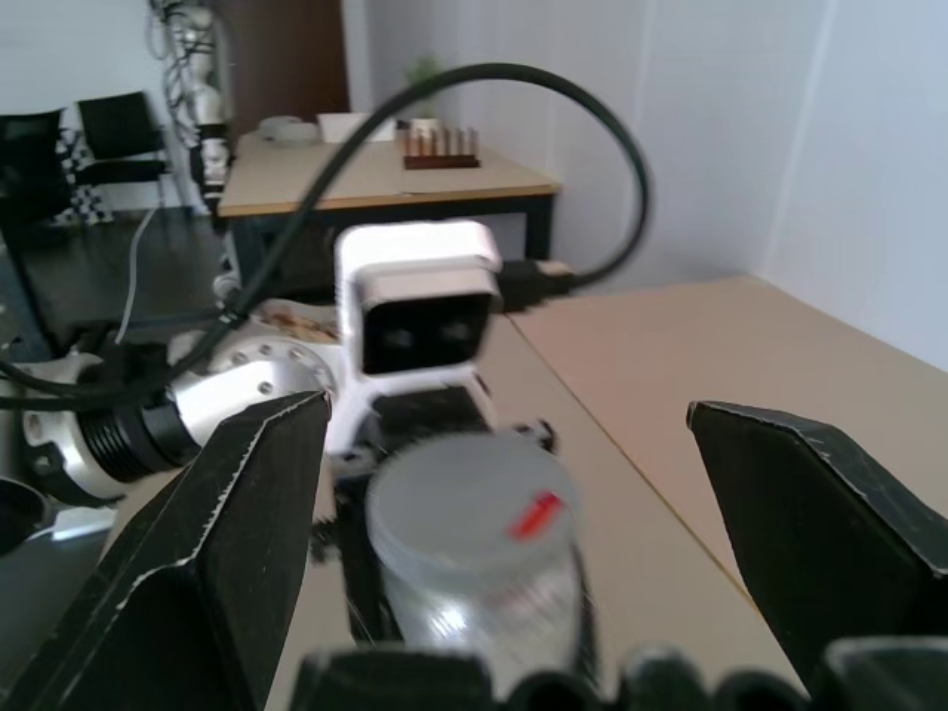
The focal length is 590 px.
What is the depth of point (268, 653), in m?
0.073
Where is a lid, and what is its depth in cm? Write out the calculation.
Position in the image: (468, 510)
Edge pixels: (367, 513), (576, 507)
Apparent size = sqrt((576 - 367)^2 + (513 - 507)^2) = 209 px
Physical size: about 4.9 cm
Depth = focal length * physical size / apparent size = 590 * 4.9 / 209 = 13.8 cm
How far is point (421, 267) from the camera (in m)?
0.177
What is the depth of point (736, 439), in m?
0.089
